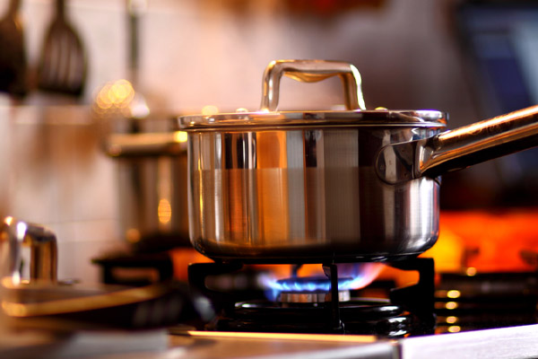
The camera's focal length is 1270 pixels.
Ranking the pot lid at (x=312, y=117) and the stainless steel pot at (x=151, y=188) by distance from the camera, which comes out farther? the stainless steel pot
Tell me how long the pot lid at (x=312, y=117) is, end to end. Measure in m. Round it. 0.17m
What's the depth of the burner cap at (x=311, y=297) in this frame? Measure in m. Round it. 0.86m
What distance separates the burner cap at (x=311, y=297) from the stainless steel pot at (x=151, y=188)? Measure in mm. 474mm
